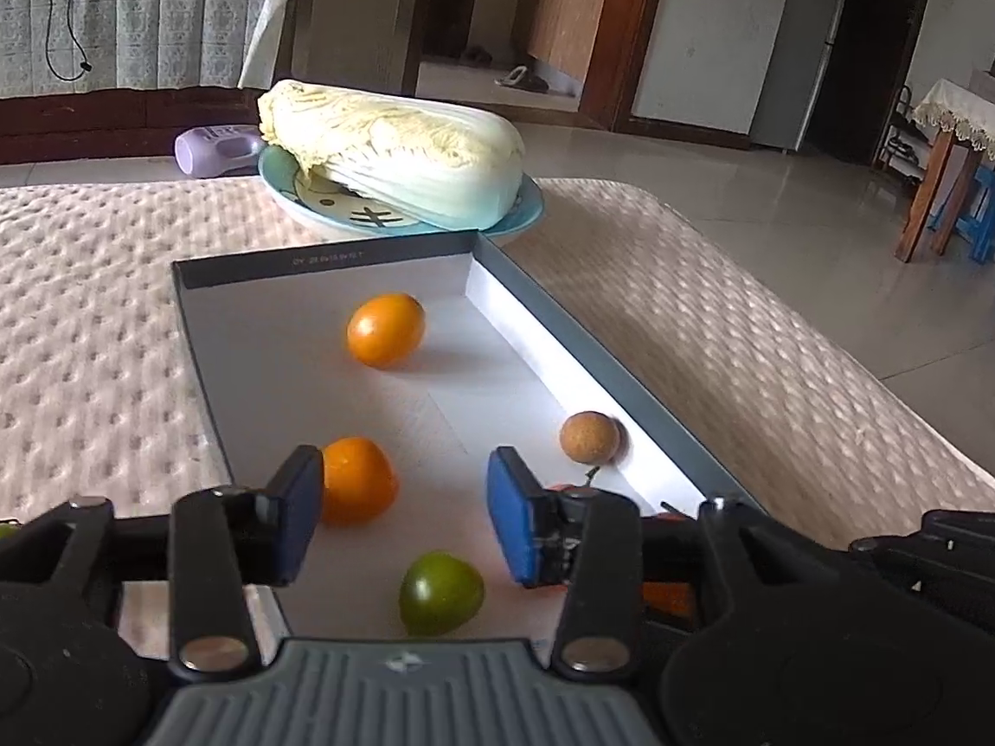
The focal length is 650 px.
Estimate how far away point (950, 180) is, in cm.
195.7
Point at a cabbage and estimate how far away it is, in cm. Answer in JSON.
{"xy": [449, 164], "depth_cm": 39.7}
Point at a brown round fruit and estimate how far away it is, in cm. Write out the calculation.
Position in the image: (588, 438)
Edge pixels: (580, 463), (599, 413)
Apparent span = √((599 - 580)² + (463 - 413)²) = 53 px
Actual span ≈ 2.3 cm
Depth = focal length × actual span / apparent span = 650 × 2.3 / 53 = 28.2 cm
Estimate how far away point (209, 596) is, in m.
0.07
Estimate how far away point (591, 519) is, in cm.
9.3
